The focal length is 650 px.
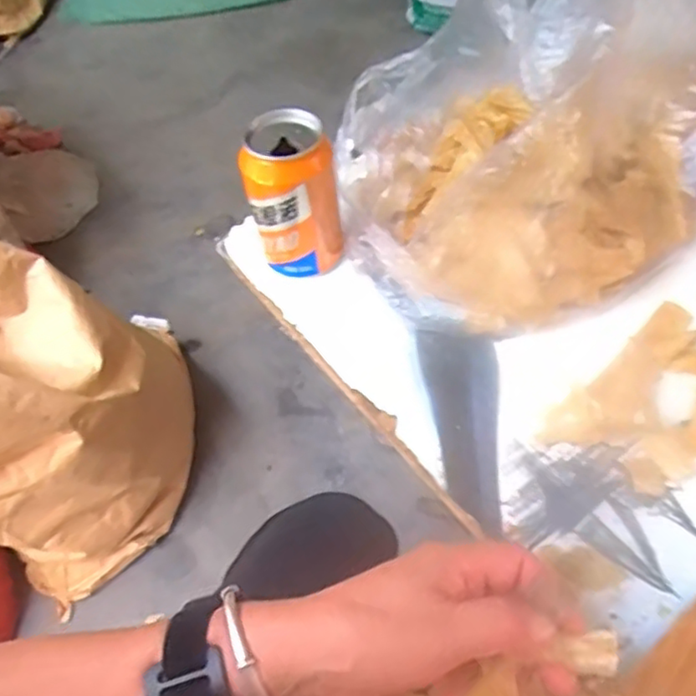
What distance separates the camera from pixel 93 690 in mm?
284

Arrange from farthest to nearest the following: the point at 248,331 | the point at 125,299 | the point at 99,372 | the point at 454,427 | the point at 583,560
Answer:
1. the point at 125,299
2. the point at 248,331
3. the point at 99,372
4. the point at 454,427
5. the point at 583,560

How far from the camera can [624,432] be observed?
0.413 meters

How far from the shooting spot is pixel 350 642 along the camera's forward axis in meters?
0.272

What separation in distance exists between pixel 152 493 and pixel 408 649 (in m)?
0.659

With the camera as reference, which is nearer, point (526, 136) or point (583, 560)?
point (583, 560)

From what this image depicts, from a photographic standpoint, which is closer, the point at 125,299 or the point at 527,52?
the point at 527,52

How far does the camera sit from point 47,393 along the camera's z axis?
701 millimetres

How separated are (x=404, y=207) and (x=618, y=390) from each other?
0.206m

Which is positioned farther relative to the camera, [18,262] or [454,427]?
[18,262]

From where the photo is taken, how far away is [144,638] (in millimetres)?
296

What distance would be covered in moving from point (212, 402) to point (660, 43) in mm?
835

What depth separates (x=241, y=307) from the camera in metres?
1.205

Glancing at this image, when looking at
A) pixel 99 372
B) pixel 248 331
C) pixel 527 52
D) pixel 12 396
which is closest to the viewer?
pixel 527 52

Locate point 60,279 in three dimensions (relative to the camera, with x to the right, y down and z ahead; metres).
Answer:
(-0.354, -0.084, 0.803)

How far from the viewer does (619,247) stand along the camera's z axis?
46.5 centimetres

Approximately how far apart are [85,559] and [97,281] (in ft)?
2.311

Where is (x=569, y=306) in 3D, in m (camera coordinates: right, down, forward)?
(0.156, -0.029, 0.460)

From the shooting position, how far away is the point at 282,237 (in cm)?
48.0

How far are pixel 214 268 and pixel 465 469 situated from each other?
3.279 feet

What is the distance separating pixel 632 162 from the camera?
49.5cm

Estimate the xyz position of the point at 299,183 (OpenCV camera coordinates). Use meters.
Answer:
(-0.033, -0.111, 0.439)

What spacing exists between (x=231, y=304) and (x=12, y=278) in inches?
18.63
